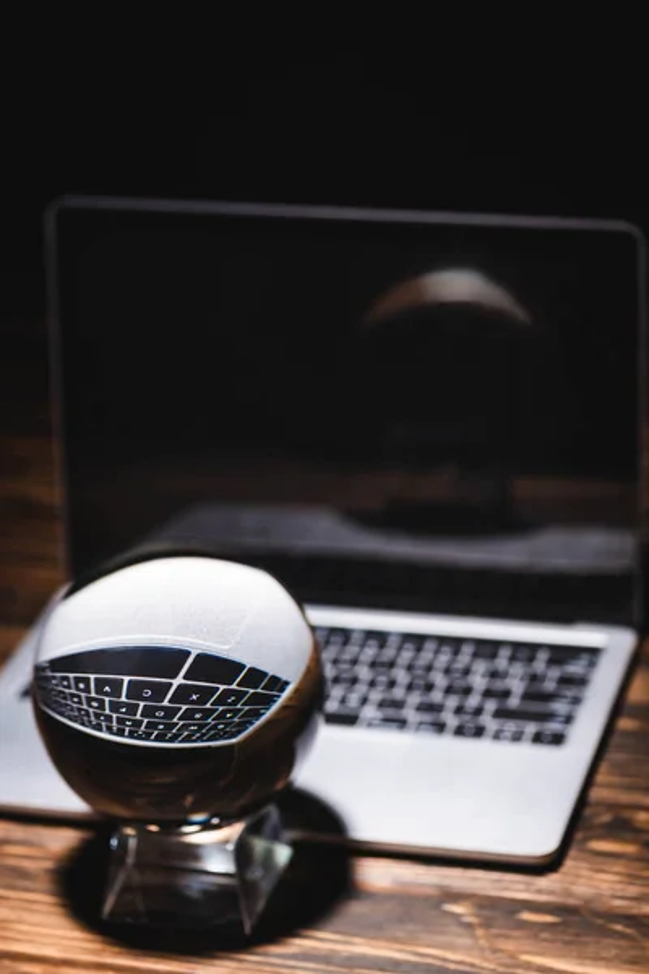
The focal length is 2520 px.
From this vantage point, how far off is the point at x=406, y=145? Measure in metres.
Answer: ~1.33 metres
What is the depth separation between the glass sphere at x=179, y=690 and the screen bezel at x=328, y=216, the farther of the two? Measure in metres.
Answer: ~0.26 metres
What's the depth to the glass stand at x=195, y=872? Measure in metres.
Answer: ~1.01 metres
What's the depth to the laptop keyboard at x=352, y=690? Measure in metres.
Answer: ~1.16 metres
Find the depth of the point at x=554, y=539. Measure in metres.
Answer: ~1.23 metres
